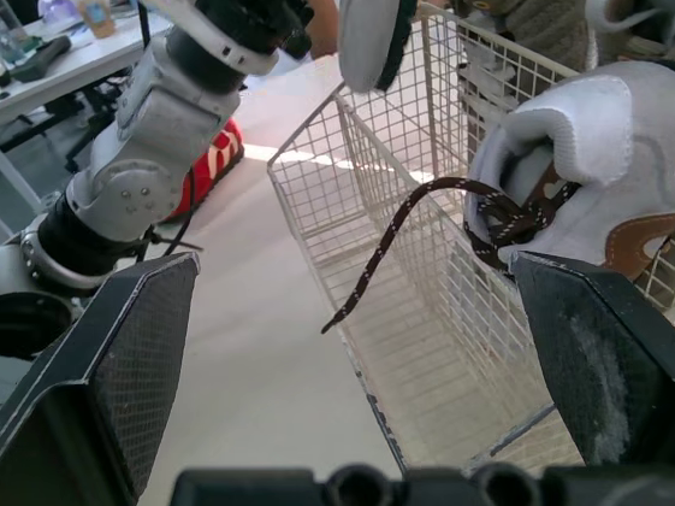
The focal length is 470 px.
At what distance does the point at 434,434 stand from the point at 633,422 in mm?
247

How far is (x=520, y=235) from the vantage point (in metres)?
0.167

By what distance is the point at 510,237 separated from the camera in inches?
6.62

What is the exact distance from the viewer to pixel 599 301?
0.072 meters

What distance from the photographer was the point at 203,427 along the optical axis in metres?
0.329

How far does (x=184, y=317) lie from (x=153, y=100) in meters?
0.192

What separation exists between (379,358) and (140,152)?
0.211 m

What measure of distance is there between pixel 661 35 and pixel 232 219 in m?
0.413

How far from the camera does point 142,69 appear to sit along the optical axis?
25.3 cm

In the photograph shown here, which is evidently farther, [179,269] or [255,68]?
[255,68]

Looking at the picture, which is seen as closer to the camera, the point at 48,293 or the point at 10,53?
the point at 48,293

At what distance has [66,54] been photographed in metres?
1.035

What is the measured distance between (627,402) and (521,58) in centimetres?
22.2

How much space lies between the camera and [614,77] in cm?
14.2

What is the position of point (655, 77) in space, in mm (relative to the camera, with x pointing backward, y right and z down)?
(-141, 95, -52)

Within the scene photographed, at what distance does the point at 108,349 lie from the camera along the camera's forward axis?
0.204 ft

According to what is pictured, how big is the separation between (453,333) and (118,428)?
0.996ft

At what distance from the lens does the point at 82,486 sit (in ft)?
0.201

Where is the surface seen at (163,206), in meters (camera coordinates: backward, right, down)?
(-0.289, -0.109, -0.029)

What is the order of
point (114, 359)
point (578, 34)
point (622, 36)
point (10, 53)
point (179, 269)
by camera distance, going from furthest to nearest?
point (10, 53)
point (578, 34)
point (622, 36)
point (179, 269)
point (114, 359)

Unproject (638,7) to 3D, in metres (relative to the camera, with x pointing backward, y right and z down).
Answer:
(-0.160, 0.103, -0.083)

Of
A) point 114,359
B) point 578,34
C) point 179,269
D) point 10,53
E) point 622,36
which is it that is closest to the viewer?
point 114,359

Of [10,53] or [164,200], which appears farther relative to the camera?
[10,53]
